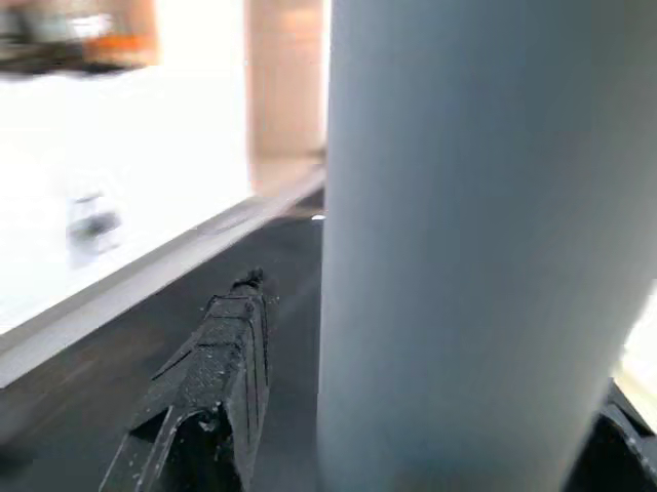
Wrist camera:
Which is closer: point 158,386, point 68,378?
point 158,386
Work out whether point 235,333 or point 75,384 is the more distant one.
point 75,384
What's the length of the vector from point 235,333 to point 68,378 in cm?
38.2
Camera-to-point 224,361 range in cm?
6.8
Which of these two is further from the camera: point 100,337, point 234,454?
point 100,337
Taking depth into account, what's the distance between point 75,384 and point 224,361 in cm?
37.5
